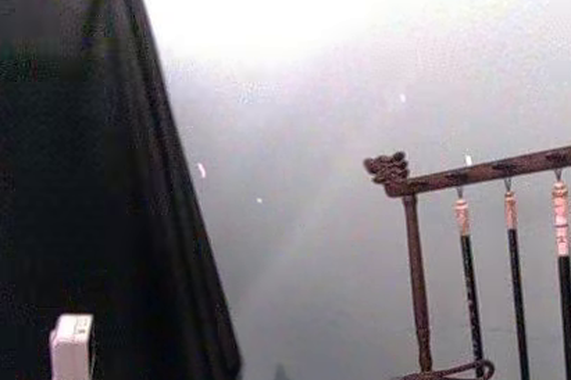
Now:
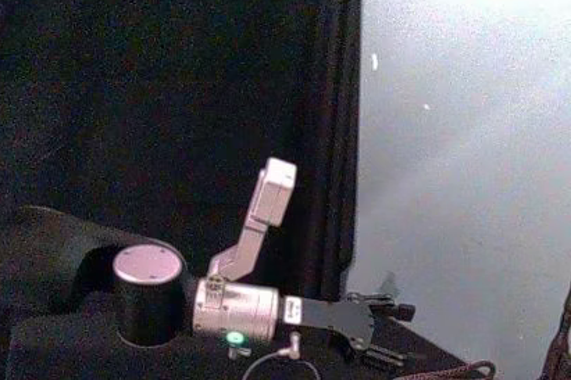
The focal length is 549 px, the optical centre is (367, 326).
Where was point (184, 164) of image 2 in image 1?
[32, 323]
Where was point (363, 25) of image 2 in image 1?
[182, 140]
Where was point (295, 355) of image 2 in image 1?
out of view
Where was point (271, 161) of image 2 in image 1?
[63, 319]
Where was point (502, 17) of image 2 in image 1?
[295, 104]
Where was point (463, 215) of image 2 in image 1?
[323, 293]
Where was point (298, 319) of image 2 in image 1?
out of view
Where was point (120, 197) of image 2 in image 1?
out of view
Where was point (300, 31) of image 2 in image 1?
[121, 162]
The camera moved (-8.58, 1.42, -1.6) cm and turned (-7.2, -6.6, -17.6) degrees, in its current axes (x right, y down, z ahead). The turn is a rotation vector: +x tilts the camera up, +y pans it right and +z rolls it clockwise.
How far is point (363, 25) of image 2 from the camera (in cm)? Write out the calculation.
In image 1: (182, 140)
Lens distortion: small
Corrected for the turn = (182, 140) rotated by (7.2, 6.6, 17.6) degrees = (317, 26)
Shift in x = 317 - 363 = -46 px
Pixels from centre = 317 - 367 = -50 px
Depth = (focal length * move right - pixels from centre * move ahead) / shift = (549 * (-8.58) - (-50) * (-1.6)) / (-46) = (-4710.42 - 80) / (-46) = -4790.42 / (-46) = 104.1 cm
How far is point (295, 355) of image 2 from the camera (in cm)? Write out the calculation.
In image 1: out of view, so can't triangulate
Depth ~ 51.1 cm
